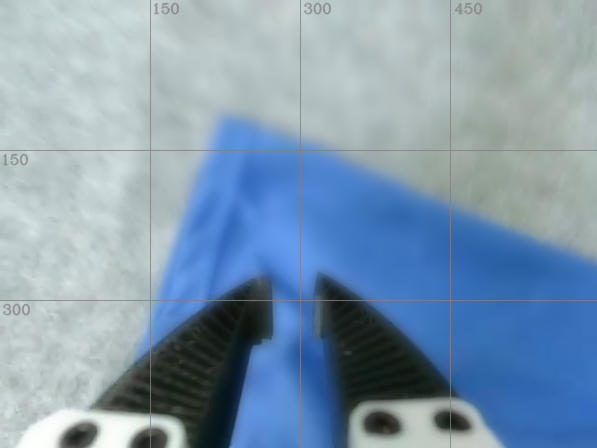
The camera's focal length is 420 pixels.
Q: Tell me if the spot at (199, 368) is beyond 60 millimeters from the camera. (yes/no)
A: yes
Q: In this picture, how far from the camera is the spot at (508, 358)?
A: 185 millimeters
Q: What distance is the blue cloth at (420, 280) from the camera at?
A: 195 millimeters
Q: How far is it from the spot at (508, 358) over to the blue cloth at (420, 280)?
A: 49 millimeters
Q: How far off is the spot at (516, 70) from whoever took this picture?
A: 195 millimeters
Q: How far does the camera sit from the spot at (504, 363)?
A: 185 millimeters
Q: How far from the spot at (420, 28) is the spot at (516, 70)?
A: 48 millimeters
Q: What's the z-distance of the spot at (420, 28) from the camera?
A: 195 millimeters
